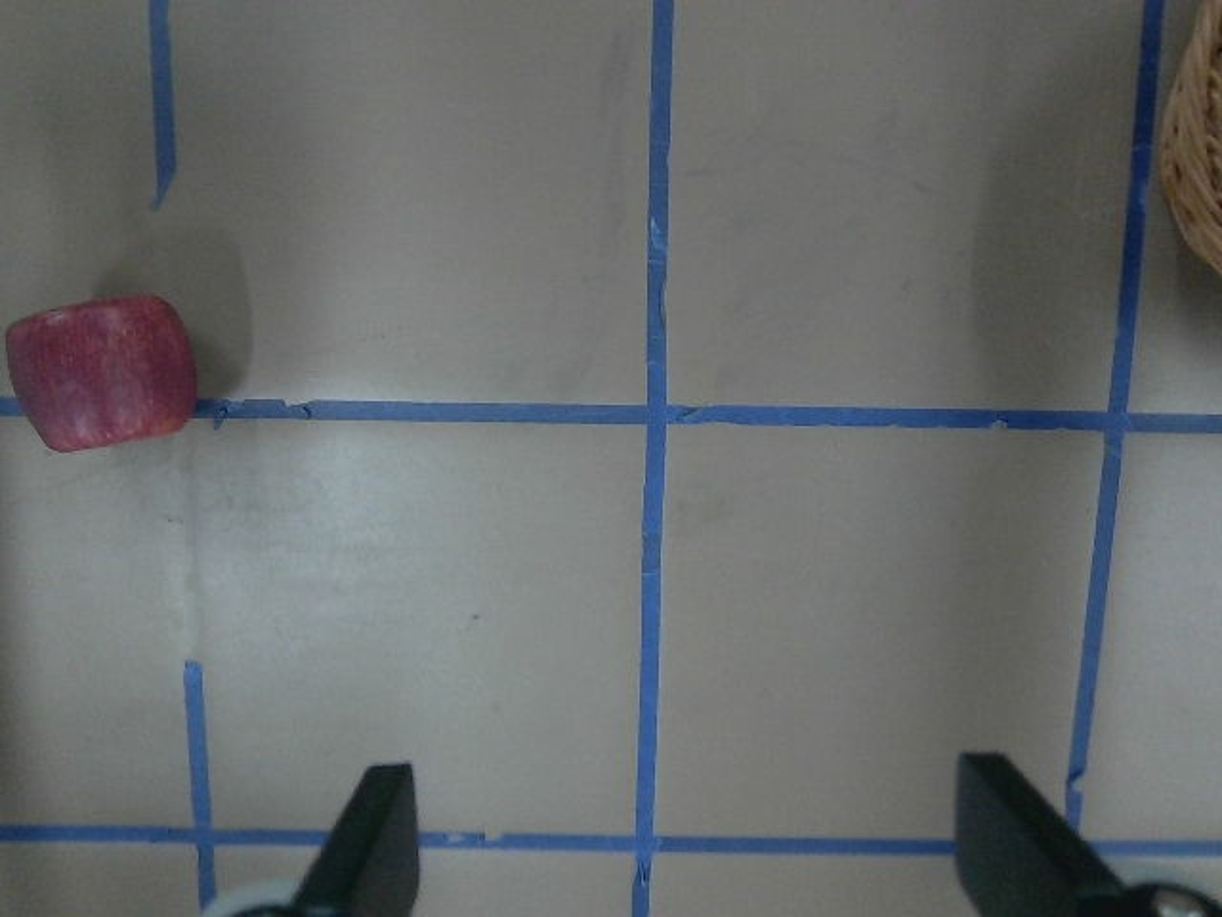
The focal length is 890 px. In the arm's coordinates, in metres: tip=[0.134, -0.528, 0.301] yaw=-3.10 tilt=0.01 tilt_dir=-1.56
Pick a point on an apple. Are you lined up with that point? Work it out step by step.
Apple: at (104, 367)
Going straight down, the gripper lands at: (639, 512)
Gap right in the picture ≈ -0.234 m
Gap up in the picture ≈ 0.080 m
Picture right, in the arm's axes = (cos(yaw), sin(yaw)) = (cos(-3.10), sin(-3.10)) = (-0.999, -0.042)
Picture up, in the arm's axes = (-sin(yaw), cos(yaw)) = (0.042, -0.999)
Move = gap right * picture right + gap up * picture up = -0.234 * (-0.999, -0.042) + 0.080 * (0.042, -0.999) = (0.237, -0.070) m
Goal = tip + move = (0.134, -0.528) + (0.237, -0.070) = (0.371, -0.598) m
Distance to move = sqrt(0.237^2 + (-0.070)^2) = 0.247 m
Lined up (within 0.02 m)? 0.247 >= 0.02, so no
